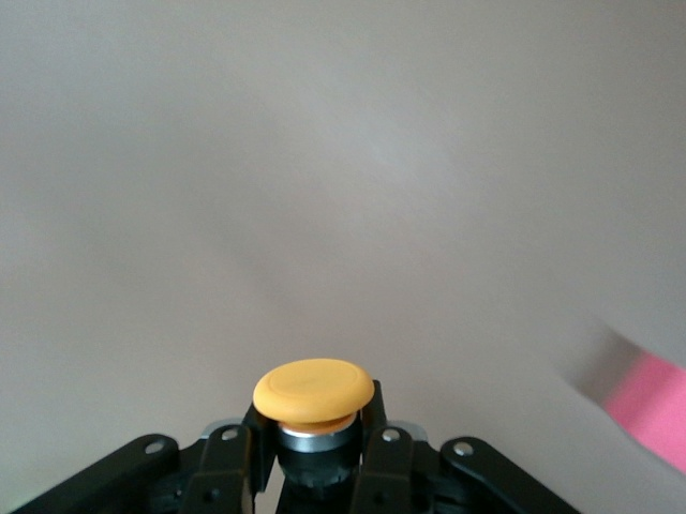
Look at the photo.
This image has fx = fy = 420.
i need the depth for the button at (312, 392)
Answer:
About 12.4 cm.
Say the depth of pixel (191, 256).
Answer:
About 46.3 cm.
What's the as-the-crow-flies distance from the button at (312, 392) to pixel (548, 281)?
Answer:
About 30.6 cm.
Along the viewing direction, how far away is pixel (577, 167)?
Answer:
About 35.9 cm.
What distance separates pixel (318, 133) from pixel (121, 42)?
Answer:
About 28.2 cm.
